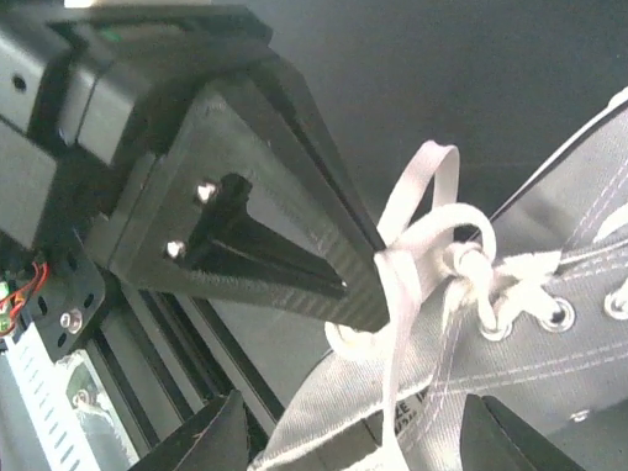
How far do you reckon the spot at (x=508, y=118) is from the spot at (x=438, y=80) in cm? 3.9
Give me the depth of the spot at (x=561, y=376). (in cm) 12.5
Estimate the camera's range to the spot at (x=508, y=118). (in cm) 19.8
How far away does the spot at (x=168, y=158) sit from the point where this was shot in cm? 11.8
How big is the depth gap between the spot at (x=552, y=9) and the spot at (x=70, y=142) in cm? 9.6
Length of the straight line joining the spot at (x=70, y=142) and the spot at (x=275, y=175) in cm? 4.4
